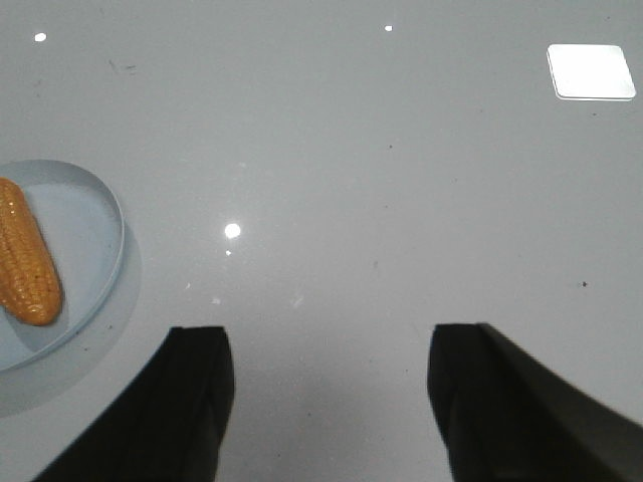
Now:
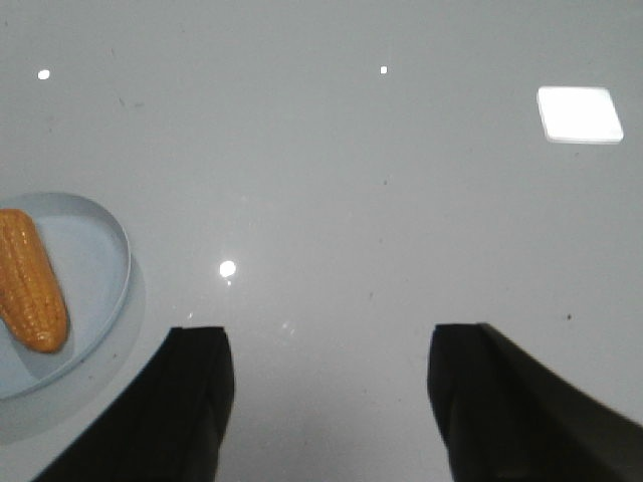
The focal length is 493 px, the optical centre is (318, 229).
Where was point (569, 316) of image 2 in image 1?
[584, 284]
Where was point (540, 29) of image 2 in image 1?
out of view
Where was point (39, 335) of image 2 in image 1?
[31, 308]
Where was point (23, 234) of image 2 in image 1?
[11, 204]
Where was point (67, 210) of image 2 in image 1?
[57, 178]
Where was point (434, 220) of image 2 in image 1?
[440, 185]
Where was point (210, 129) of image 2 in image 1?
[205, 91]
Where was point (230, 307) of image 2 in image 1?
[229, 277]
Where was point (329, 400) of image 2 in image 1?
[332, 371]
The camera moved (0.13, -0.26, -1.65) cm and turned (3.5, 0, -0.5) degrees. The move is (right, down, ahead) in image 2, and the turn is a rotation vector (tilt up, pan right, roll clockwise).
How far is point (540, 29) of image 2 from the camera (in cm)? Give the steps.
In image 1: out of view, so can't triangulate
Depth by eye ≈ 58.8 cm
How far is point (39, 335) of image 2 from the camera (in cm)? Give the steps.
In image 1: (31, 308)
Lens distortion: small
Corrected for the turn = (31, 308) rotated by (-3.5, 0, 0.5) degrees = (27, 337)
Disparity in x = 27 - 39 = -12 px
Pixels from centre = 27 - 318 = -291 px
Depth = (focal length * move right - pixels from centre * move ahead) / disparity = (493 * 0.13 - (-291) * (-1.65)) / (-12) = (64.09 - 480.15) / (-12) = -416.06 / (-12) = 34.7 cm
